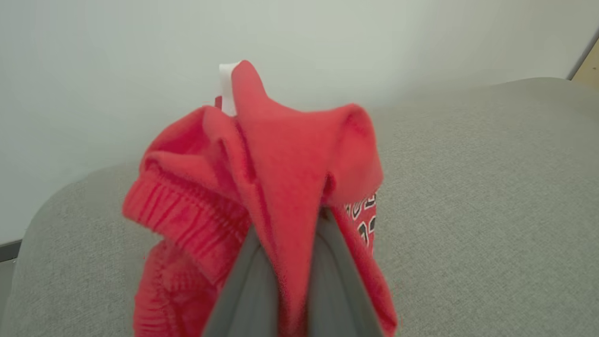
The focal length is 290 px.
Input: Is pixel (197, 95) more remote from the camera than pixel (393, 53)?
Output: no
Input: From where the camera stands, is pixel (511, 15) or pixel (50, 318) closer?
Output: For pixel (511, 15) versus pixel (50, 318), closer to the camera is pixel (50, 318).
Input: Which is farther from the spot the photo was taken from, pixel (481, 279) or pixel (441, 221)?
Output: Of pixel (481, 279) and pixel (441, 221), the more remote from the camera is pixel (441, 221).
Input: Report the depth value at pixel (582, 289).
Output: In this image, the depth of pixel (582, 289) is roughly 21.0 cm.
